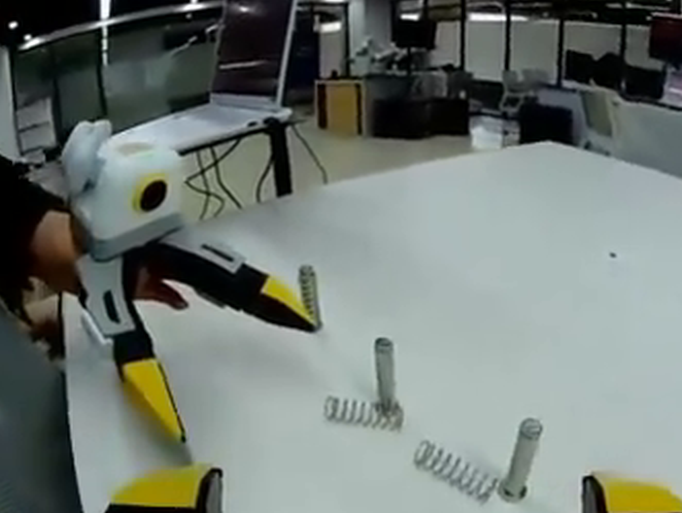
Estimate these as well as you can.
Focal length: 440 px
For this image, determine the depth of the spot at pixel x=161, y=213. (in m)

0.276

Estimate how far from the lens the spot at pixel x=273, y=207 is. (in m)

0.697

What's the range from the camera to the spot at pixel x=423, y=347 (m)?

0.344

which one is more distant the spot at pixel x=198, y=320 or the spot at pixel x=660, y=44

spot at pixel x=660, y=44

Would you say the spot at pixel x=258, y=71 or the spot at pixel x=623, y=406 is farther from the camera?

spot at pixel x=258, y=71

